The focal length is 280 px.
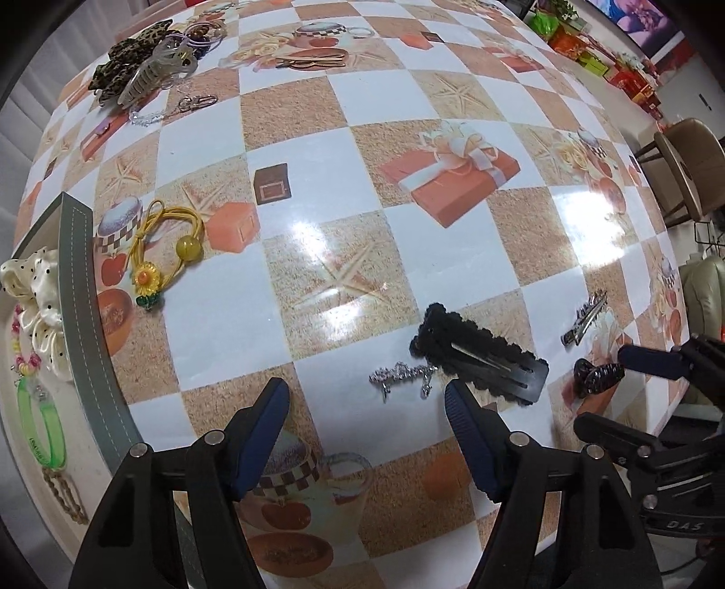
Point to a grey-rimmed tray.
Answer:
(86, 317)

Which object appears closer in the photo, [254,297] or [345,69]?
[254,297]

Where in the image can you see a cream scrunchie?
(36,299)

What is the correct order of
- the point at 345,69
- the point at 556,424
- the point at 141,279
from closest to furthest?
the point at 141,279 → the point at 556,424 → the point at 345,69

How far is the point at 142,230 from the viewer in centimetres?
12.1

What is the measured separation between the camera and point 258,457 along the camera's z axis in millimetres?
76

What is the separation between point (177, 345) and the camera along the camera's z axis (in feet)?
0.406

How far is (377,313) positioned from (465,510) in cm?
12.7

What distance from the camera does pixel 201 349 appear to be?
4.94 inches

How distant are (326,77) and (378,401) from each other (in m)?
0.223

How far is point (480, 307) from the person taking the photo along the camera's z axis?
14.4 cm

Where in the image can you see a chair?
(689, 163)

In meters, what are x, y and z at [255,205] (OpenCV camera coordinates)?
(-0.060, -0.057, 0.137)

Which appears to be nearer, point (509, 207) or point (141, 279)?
point (141, 279)

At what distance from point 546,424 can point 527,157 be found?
19.1cm

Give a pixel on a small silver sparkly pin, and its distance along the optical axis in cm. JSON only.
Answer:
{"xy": [400, 376], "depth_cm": 13.4}

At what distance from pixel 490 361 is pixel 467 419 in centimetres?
5.3

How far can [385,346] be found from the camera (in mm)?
136

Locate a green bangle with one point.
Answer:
[43,430]

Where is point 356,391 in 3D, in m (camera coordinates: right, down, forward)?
(-0.004, 0.039, 0.131)

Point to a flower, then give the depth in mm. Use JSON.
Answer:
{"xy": [158, 254], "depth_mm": 128}

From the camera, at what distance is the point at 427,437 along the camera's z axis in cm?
13.1

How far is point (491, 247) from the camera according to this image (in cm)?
15.0
